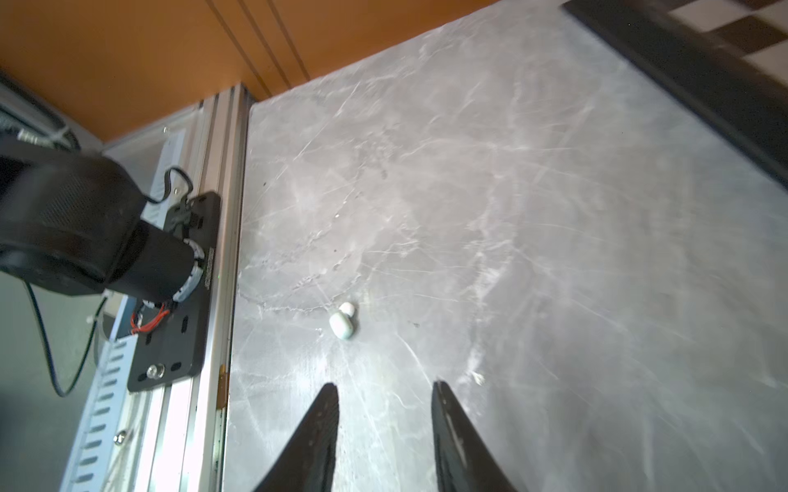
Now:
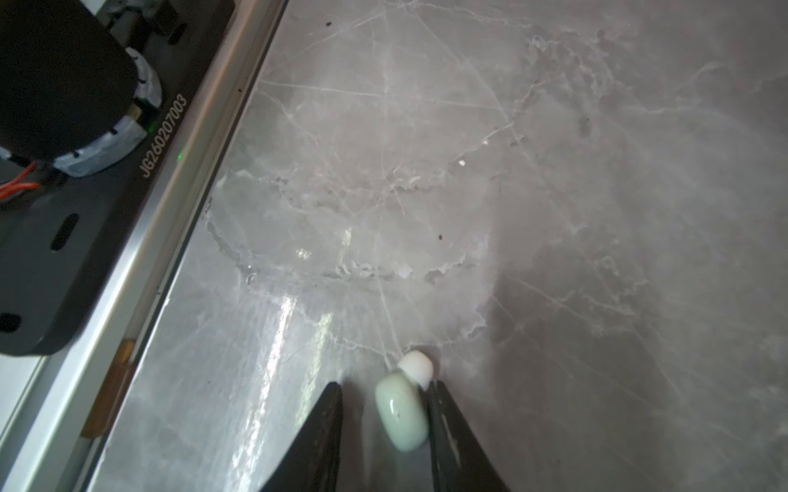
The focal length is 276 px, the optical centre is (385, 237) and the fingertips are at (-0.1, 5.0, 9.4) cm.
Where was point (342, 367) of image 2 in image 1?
[310, 318]
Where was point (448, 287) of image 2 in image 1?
[343, 268]
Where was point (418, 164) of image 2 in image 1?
[319, 225]
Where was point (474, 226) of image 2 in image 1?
[348, 239]
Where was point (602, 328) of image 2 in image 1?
[405, 252]
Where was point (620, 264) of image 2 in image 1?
[408, 224]
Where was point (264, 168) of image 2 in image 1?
[256, 260]
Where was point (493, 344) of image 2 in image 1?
[365, 280]
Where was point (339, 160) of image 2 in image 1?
[286, 241]
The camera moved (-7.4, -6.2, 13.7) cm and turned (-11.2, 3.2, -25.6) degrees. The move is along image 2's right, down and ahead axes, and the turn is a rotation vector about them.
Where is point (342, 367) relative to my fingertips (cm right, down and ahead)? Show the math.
In image 1: (310, 318)
Lens distortion: small
Without the rotation = (310, 318) rotated by (11.2, -3.2, 25.6) degrees = (280, 222)
Shift in y = 222 − 367 = -145 px
Pixels from centre = 222 − 237 = -15 px
Depth = (focal length × move down − pixels from centre × move ahead) / shift = (276 × (-6.2) − (-15) × 13.7) / (-145) = (-1711.2 − (-205.5)) / (-145) = -1505.7 / (-145) = 10.4 cm
Right of the camera ≈ -1.6 cm
Down from the camera ≈ 4.5 cm
From the fingertips = (right, down, depth) − fingertips = (-1.6, 4.5, 10.4) − (-0.1, 5.0, 9.4) = (-1.5, -0.5, 1.0) cm
Between the fingers? maybe
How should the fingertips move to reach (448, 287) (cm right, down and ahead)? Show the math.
In image 1: (343, 268)
Lens distortion: small
Without the rotation = (343, 268) rotated by (11.2, -3.2, 25.6) degrees = (330, 191)
Shift in x = 330 − 448 = -118 px
Pixels from centre = 330 − 385 = -55 px
Depth = (focal length × move right − pixels from centre × move ahead) / shift = (276 × (-7.4) − (-55) × 13.7) / (-118) = (-2042.4 − (-753.5)) / (-118) = -1288.9 / (-118) = 10.9 cm
Right of the camera ≈ 2.5 cm
Down from the camera ≈ 1.8 cm
From the fingertips = (right, down, depth) − fingertips = (2.5, 1.8, 10.9) − (-0.1, 5.0, 9.4) = (2.6, -3.2, 1.5) cm
Between the fingers? no
